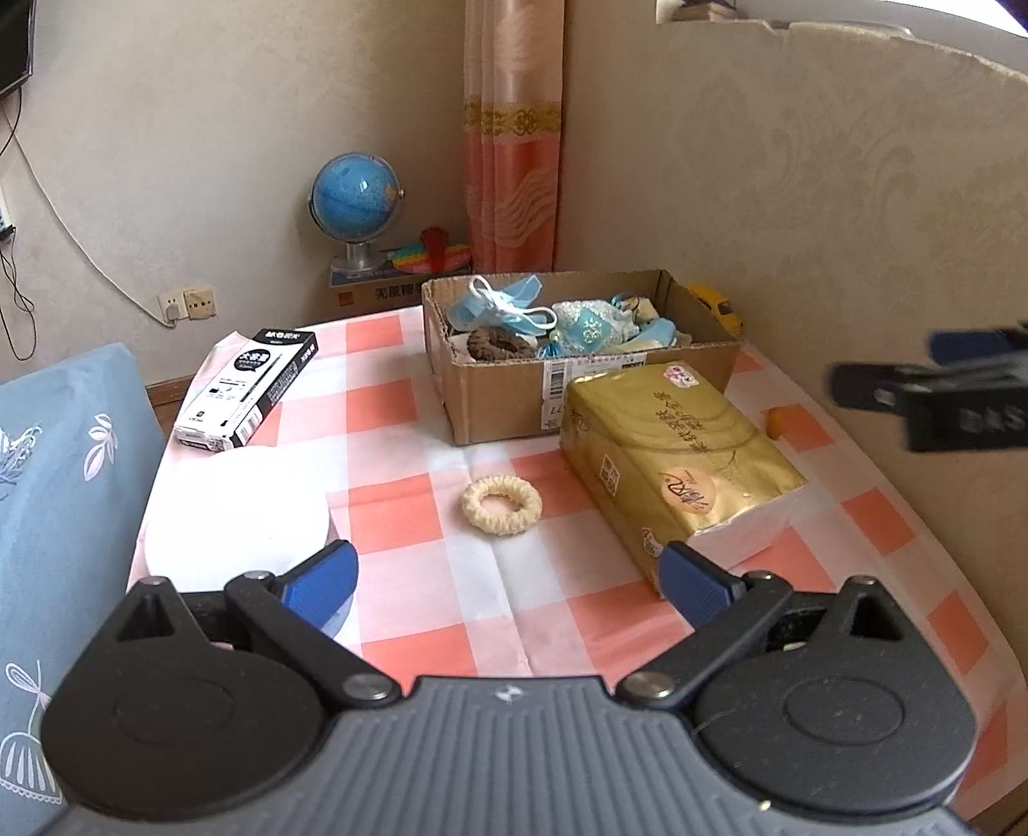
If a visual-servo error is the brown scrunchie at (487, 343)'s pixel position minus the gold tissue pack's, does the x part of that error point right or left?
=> left
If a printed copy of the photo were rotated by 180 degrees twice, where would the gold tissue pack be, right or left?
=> right
